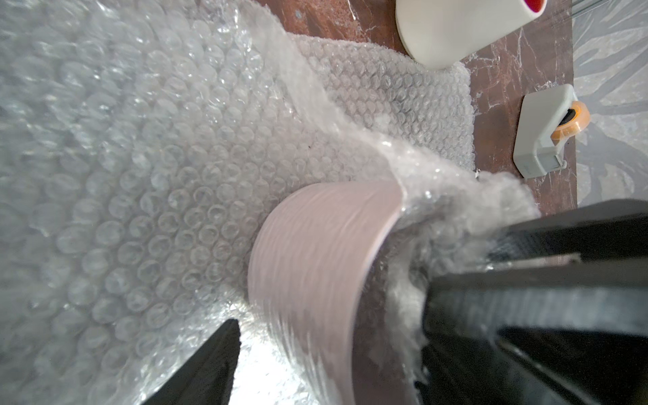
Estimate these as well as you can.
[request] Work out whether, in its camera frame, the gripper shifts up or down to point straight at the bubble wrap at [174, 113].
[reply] up
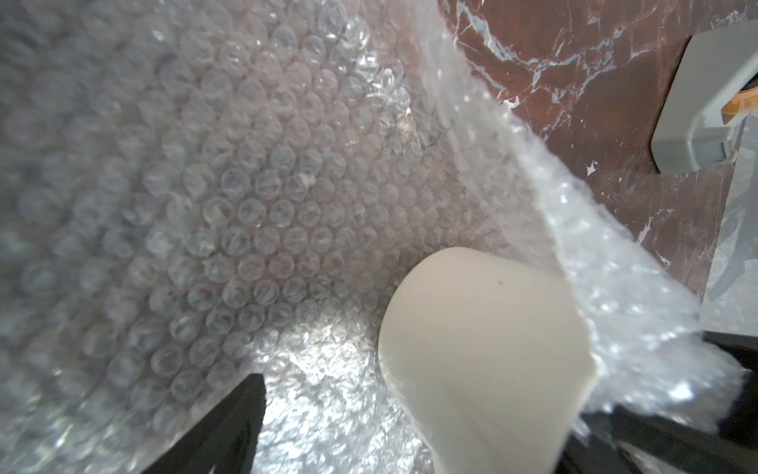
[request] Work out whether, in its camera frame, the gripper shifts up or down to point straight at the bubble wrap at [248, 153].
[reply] up
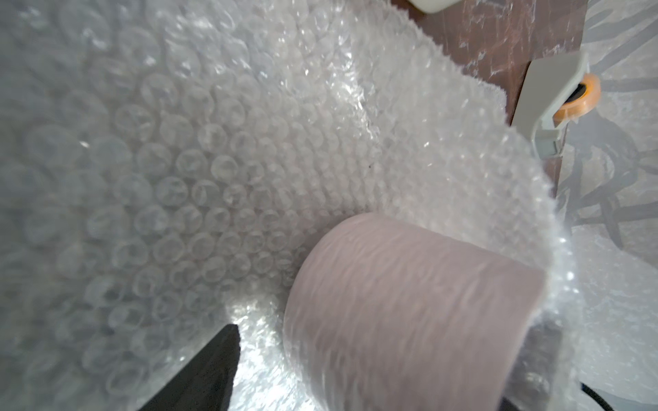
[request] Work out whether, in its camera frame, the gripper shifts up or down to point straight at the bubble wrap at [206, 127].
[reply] up
